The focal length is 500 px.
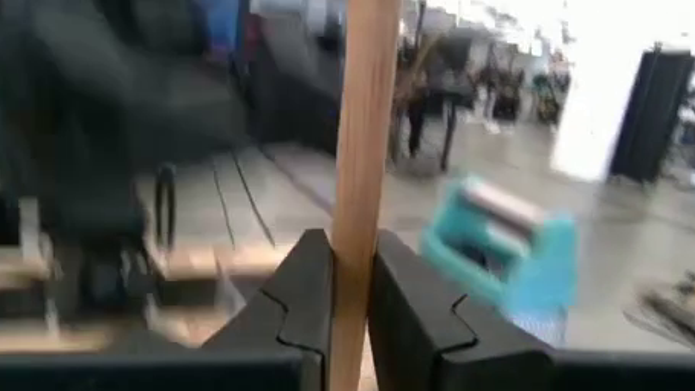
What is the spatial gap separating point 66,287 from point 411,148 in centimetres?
509.7

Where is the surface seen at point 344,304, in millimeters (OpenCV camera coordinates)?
(-1, 20, 93)

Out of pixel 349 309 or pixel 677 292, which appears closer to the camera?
pixel 349 309

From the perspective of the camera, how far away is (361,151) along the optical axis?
85mm

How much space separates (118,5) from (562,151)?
5.77 meters

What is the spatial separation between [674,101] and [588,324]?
10.442 ft

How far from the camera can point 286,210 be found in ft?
12.00

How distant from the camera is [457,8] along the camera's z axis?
5.04 meters

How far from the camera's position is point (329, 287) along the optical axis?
7.7 centimetres

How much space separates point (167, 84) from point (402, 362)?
140mm

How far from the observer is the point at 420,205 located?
13.906 ft

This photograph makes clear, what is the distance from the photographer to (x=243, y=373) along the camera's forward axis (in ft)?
0.11

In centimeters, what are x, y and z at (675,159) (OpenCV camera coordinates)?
(313.2, -35.6, 503.2)

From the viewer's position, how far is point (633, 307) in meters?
3.11

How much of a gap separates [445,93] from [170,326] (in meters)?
4.99

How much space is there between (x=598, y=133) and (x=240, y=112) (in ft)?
18.88

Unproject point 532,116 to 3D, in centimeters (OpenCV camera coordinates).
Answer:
(197.0, -85.5, 549.3)

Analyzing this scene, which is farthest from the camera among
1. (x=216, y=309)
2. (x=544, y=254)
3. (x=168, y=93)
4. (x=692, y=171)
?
(x=692, y=171)

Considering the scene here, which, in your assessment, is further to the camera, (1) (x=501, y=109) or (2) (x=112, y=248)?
(1) (x=501, y=109)

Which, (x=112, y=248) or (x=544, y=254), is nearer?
(x=544, y=254)

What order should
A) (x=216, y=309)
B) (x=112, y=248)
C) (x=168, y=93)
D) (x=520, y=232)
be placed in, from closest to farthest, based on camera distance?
(x=168, y=93)
(x=520, y=232)
(x=112, y=248)
(x=216, y=309)

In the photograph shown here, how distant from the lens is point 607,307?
3053mm

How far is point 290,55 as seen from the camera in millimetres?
176
